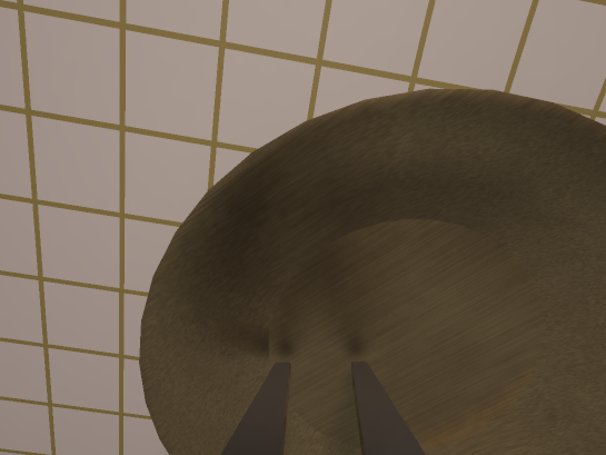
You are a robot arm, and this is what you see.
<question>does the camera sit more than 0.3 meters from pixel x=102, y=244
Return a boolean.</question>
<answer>false</answer>
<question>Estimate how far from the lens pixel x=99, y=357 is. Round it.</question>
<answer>around 15 centimeters</answer>
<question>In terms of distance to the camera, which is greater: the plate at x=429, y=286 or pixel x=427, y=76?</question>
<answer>the plate at x=429, y=286</answer>
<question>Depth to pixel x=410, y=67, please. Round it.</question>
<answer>around 11 centimeters</answer>
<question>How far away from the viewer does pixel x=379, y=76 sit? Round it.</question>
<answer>around 11 centimeters</answer>
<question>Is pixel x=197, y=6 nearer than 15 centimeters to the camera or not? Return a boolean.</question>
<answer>true</answer>
